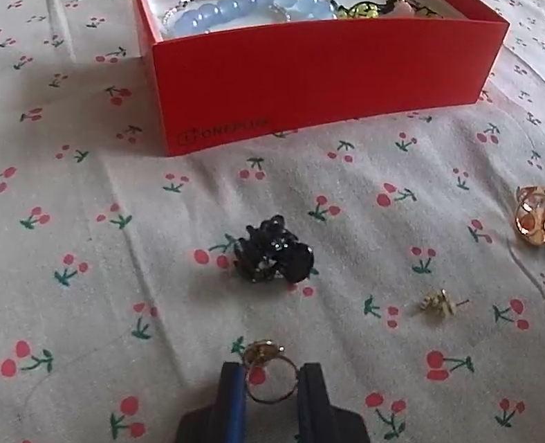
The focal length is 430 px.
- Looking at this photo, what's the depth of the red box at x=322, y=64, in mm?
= 171
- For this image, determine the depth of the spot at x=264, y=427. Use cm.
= 11.3
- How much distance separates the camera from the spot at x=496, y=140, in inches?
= 8.0
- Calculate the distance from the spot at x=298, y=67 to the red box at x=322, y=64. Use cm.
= 1.1
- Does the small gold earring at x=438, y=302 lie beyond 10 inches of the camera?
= no
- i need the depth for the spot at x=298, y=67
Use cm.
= 16.7
